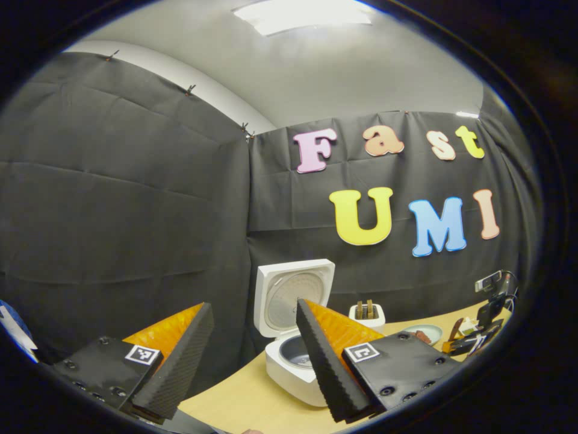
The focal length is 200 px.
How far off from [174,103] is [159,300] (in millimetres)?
1195

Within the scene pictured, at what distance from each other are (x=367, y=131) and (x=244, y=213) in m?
1.03

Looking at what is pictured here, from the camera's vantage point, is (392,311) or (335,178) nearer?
(392,311)

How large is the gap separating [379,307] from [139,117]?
1406 millimetres

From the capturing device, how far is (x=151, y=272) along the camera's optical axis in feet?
1.99

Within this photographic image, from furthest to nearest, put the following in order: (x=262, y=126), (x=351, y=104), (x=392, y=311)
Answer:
(x=262, y=126) > (x=351, y=104) > (x=392, y=311)

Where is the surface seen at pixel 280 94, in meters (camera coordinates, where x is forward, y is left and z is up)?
(2.439, 0.017, 2.137)

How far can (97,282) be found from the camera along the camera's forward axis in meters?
0.37

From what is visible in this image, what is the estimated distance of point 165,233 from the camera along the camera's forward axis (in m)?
0.71

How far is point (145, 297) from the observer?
549mm

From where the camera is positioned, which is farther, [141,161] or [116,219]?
[141,161]

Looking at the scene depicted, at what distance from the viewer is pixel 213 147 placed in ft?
3.60

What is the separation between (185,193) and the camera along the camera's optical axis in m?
0.85

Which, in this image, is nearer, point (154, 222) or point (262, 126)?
point (154, 222)

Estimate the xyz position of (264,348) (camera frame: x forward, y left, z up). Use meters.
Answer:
(0.987, 0.107, -0.974)

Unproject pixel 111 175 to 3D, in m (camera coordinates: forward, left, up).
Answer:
(0.475, 0.647, 0.183)

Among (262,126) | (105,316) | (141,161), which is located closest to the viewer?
(105,316)

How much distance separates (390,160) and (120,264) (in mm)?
1420

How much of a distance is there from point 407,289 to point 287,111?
3253 millimetres

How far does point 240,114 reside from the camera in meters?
2.50

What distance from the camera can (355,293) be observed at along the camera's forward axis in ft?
3.01

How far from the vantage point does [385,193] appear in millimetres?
954

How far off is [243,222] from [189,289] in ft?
2.00
